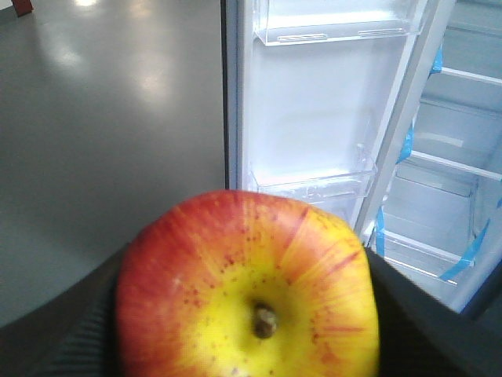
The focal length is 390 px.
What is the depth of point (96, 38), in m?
3.127
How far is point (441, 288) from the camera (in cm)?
127.5
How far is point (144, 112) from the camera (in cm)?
235.0
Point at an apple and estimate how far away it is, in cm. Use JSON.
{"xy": [245, 283], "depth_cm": 9.0}
